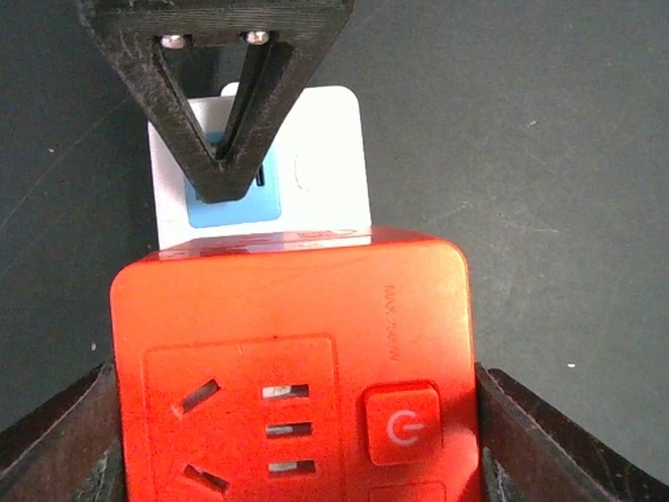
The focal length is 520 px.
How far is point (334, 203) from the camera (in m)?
0.19
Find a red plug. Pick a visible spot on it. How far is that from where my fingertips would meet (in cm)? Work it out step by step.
Where the fingertips would meet: at (304, 394), depth ≈ 9.6 cm
Red plug: at (295, 372), depth ≈ 8.3 cm
Ahead = object depth - fingertip depth = 8.3 - 9.6 = -1.3 cm
Right of the fingertips ≈ -0.2 cm
Down from the fingertips ≈ -0.8 cm
Total distance = sqrt(ahead^2 + right^2 + down^2) = sqrt((-1.3)^2 + (-0.2)^2 + (-0.8)^2) = 1.5 cm
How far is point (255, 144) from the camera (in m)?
0.16
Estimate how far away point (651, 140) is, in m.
0.23
